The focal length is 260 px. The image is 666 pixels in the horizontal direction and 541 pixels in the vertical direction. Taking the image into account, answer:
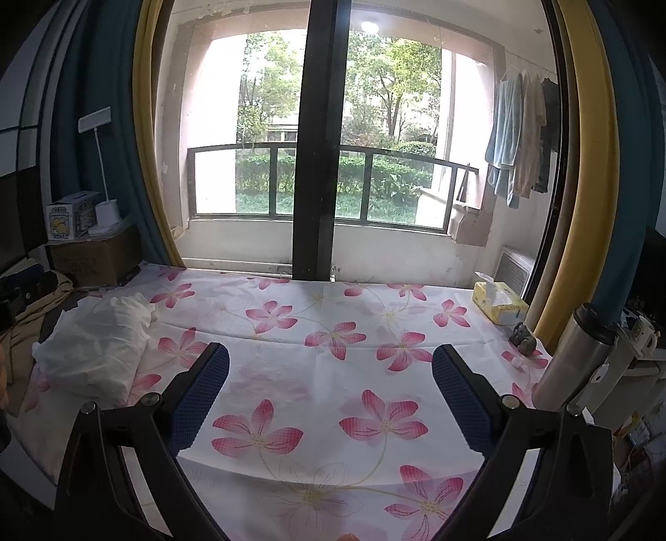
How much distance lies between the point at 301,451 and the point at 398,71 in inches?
89.39

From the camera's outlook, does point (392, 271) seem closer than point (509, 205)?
No

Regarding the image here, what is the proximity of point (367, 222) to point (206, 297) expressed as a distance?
1680 mm

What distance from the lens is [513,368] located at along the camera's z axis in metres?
0.334

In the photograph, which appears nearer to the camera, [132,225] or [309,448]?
[309,448]

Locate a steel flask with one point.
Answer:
[575, 358]

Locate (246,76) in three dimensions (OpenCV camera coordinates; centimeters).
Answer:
(-65.9, -154.1, 145.9)

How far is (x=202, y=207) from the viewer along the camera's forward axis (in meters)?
1.957

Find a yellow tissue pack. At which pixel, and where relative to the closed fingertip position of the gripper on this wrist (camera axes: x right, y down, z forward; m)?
(500,306), offset (0.335, 0.023, 0.305)

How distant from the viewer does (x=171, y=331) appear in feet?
1.280

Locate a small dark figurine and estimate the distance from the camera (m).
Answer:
[523,338], 0.371 m

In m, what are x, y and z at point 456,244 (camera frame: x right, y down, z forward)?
(1.045, -0.274, 1.968)

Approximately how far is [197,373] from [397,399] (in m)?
0.292

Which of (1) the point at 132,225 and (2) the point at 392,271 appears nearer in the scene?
(1) the point at 132,225

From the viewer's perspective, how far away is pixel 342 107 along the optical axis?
509 millimetres

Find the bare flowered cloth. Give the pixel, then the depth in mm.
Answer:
(333, 333), 435 mm

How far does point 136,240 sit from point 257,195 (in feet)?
4.849

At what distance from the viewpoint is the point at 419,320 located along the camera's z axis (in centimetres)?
47.5

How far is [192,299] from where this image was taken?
492mm

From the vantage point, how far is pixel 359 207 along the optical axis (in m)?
1.987

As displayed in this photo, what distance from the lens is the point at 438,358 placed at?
10.5 centimetres
